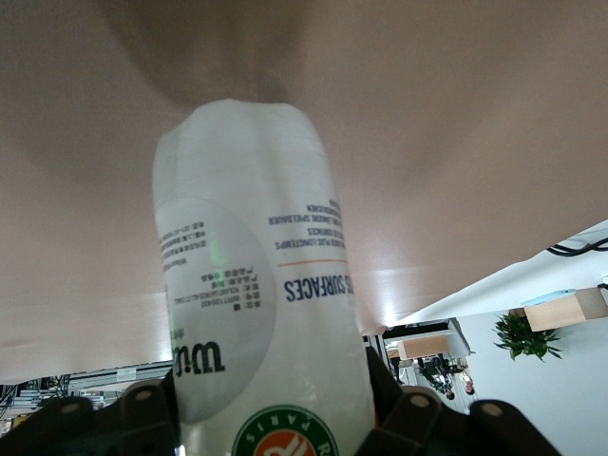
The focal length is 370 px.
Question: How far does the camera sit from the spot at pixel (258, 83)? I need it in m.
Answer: roughly 0.169 meters

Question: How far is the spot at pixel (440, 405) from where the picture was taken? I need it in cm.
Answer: roughly 11.1 centimeters

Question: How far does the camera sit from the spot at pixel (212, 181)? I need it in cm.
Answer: roughly 12.4 centimeters

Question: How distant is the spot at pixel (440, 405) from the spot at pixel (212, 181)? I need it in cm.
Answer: roughly 10.1 centimeters

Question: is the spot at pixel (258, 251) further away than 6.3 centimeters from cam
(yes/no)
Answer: yes

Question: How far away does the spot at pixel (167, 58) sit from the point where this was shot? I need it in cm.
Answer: roughly 15.0 centimeters

